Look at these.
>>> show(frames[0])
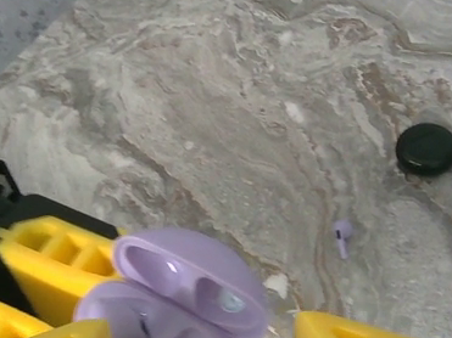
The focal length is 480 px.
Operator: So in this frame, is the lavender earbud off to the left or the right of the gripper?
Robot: Right.
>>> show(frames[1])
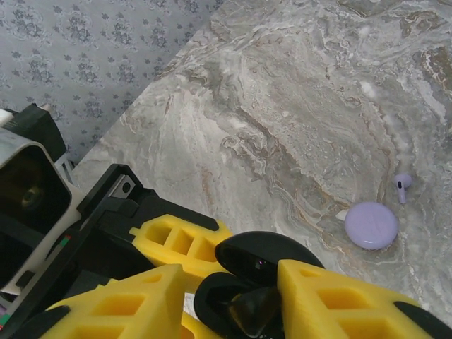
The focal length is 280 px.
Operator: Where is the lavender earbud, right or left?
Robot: Right.
